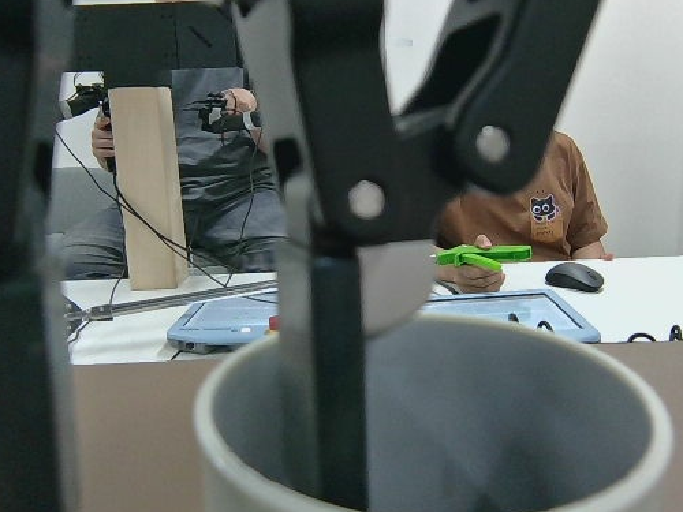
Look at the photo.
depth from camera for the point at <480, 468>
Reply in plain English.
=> 15.7 centimetres from the camera.
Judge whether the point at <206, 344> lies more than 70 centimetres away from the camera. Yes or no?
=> Yes.
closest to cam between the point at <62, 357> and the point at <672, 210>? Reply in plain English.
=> The point at <62, 357> is nearer.
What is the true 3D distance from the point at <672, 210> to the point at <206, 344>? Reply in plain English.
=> Around 230.1 centimetres, point to point.
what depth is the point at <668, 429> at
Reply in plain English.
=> The point at <668, 429> sits about 11.0 centimetres away.
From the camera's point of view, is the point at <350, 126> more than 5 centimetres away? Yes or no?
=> Yes.
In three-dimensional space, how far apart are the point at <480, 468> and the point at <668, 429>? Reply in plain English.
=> Straight line: 5.6 centimetres.
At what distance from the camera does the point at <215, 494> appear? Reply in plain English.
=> It's about 10.0 centimetres away.
